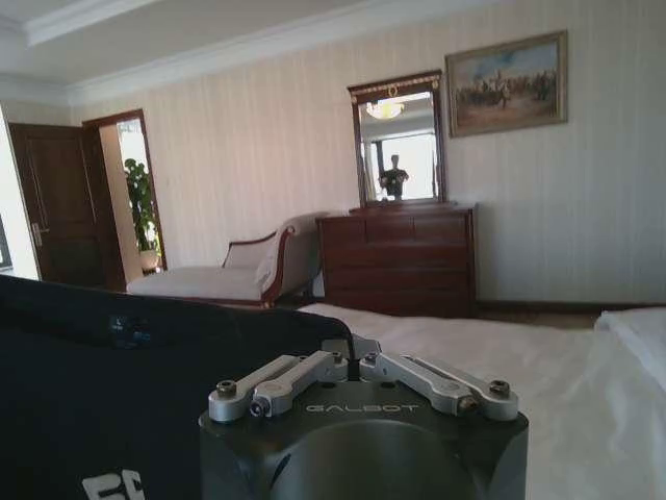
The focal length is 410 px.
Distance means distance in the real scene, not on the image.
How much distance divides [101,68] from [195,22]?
1448 millimetres

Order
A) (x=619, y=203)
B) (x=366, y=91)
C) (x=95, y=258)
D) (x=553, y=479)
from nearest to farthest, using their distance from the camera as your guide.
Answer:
(x=553, y=479) → (x=619, y=203) → (x=366, y=91) → (x=95, y=258)

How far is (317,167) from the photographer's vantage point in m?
3.541

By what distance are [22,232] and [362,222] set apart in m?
3.421

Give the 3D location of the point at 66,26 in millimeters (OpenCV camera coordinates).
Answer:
(-1975, -1709, 3037)

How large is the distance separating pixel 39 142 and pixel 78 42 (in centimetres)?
130.9

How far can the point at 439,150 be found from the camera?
10.162ft

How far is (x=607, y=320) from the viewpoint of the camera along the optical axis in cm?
131.8

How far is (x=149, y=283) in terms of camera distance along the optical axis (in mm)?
3661

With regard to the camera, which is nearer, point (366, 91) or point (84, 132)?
point (366, 91)

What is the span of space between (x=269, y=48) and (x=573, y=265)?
118.23 inches

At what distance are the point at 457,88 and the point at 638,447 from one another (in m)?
2.788

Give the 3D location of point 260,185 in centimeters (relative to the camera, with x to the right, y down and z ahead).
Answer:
(-63.0, -62.9, 379.5)

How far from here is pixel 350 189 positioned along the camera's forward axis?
11.378ft

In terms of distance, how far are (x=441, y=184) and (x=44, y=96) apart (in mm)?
4122

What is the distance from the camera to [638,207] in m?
2.704

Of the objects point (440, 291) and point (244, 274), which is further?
point (244, 274)

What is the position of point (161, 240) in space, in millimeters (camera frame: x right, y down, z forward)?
(-1792, -145, 4374)

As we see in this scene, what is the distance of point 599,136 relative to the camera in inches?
106.88

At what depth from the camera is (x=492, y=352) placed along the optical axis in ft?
3.742

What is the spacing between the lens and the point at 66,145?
426.2cm

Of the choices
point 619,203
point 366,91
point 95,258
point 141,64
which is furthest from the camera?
point 95,258
